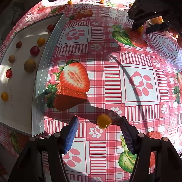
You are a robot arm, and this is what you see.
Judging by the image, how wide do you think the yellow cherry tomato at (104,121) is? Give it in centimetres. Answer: Roughly 2.0 centimetres.
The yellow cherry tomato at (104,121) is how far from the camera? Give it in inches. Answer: Roughly 4.4 inches.
